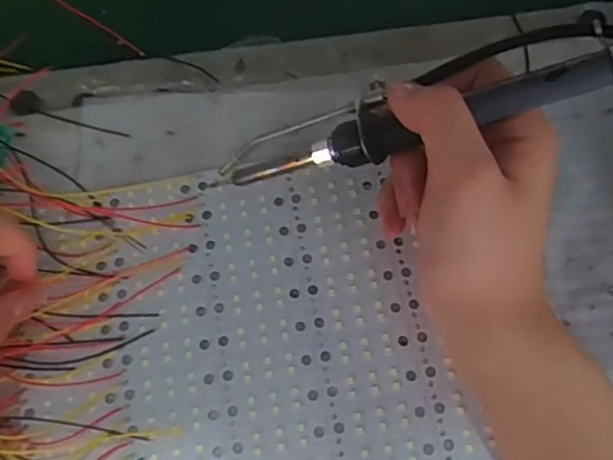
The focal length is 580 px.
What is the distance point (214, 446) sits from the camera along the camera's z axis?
26.5 centimetres

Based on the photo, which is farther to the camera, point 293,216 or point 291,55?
point 291,55

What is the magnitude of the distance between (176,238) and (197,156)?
46 mm

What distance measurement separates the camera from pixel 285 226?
0.964 feet

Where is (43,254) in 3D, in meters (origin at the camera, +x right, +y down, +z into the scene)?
(-0.131, 0.012, 0.295)

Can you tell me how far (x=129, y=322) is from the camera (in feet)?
0.936

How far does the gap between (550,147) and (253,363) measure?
0.529 feet

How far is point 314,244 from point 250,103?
87 millimetres

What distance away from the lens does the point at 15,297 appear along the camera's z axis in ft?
0.869

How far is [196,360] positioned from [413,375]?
102 mm

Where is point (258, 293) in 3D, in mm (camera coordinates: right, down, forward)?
(-23, 31, 284)

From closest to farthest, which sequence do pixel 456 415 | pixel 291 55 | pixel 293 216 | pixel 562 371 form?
pixel 562 371 → pixel 456 415 → pixel 293 216 → pixel 291 55

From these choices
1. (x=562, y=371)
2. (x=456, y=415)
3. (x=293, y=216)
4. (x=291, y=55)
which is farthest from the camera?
(x=291, y=55)

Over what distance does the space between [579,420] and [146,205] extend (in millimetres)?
218

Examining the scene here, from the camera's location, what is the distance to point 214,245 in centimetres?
29.4

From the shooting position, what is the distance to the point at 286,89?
0.319 metres

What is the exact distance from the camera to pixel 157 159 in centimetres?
31.1

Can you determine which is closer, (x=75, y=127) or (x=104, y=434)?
(x=104, y=434)

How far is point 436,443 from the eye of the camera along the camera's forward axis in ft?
0.853

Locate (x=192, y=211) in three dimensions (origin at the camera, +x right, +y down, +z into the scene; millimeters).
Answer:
(-58, -10, 299)

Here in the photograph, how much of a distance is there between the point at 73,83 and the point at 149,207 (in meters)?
0.092

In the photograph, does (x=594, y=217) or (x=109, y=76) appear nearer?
(x=594, y=217)

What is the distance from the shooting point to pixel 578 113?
11.93 inches
